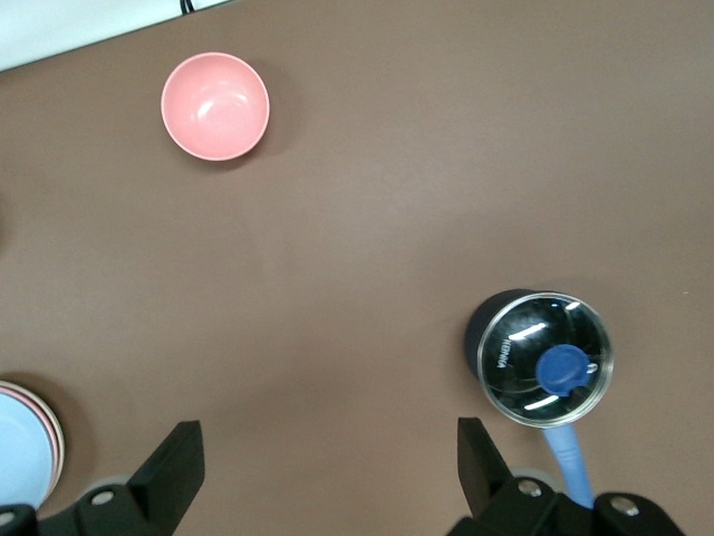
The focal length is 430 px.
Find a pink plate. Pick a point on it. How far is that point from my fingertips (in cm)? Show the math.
Where the fingertips would meet: pixel (331, 427), depth ≈ 16.4 cm
Pink plate: pixel (214, 97), depth ≈ 59.2 cm
Forward = object depth - fingertip depth = 59.2 - 16.4 = 42.8 cm
Right of the fingertips ≈ -18.9 cm
Down from the fingertips ≈ -29.7 cm
Total distance = sqrt(forward^2 + right^2 + down^2) = sqrt(42.8^2 + (-18.9)^2 + (-29.7)^2) = 55.4 cm
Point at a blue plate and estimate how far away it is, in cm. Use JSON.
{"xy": [26, 446], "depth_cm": 58.4}
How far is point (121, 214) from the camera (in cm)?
60.4
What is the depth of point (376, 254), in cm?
61.4
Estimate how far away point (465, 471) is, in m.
0.14
